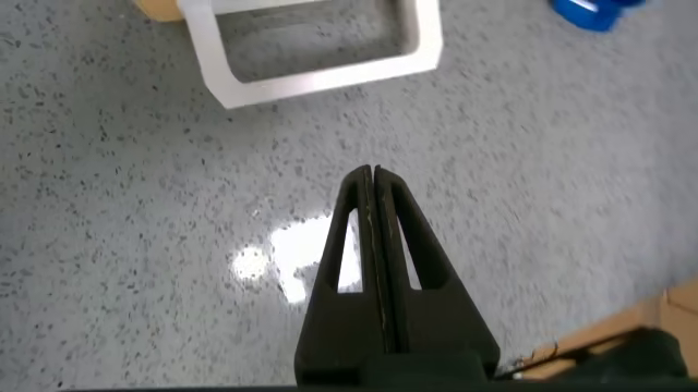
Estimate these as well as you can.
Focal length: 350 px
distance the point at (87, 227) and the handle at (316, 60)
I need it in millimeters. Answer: ~186 millimeters
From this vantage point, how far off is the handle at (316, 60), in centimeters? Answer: ~24.4 centimeters
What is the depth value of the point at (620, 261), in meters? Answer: ~0.368 meters
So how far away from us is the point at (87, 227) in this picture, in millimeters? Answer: ~223 millimeters
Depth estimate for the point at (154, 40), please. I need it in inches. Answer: ~8.4 inches
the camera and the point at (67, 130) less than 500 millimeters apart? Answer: yes
